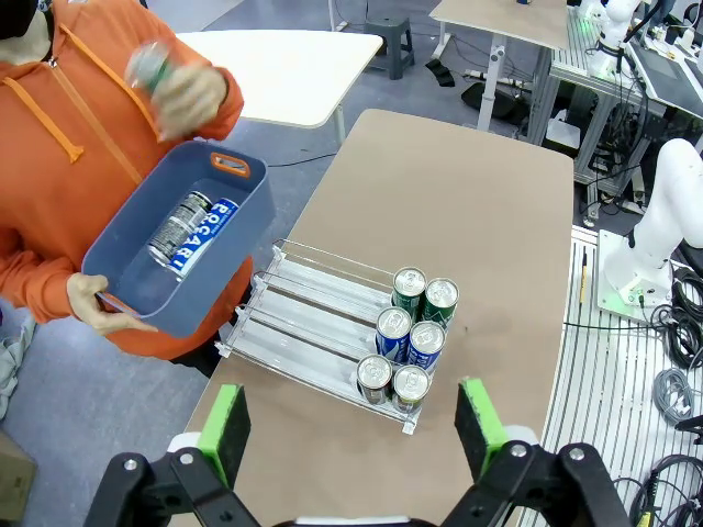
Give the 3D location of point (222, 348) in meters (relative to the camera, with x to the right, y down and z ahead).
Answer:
(-0.244, 0.154, 0.697)

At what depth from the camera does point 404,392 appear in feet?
1.745

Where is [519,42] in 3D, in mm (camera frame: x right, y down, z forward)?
(1529, -2064, 3013)

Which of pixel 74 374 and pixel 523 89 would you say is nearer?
pixel 74 374

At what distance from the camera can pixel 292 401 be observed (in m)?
0.656

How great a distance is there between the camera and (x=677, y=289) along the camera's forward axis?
0.789 metres

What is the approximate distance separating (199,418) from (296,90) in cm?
98.2

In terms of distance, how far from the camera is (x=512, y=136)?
7.482 feet

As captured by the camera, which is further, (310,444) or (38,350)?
(38,350)

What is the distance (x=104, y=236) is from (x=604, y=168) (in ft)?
7.401

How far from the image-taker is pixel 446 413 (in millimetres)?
627

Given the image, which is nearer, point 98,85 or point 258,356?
point 98,85

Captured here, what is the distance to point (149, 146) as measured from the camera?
0.548m

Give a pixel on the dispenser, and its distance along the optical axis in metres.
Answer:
[314,314], 0.734 metres

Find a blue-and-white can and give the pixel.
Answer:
[208, 236]

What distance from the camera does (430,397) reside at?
2.117 feet

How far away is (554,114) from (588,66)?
2.189ft

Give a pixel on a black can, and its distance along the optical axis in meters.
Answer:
(180, 228), 0.568 meters

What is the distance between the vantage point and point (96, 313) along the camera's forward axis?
1.475 ft

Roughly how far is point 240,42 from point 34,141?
126.9 cm
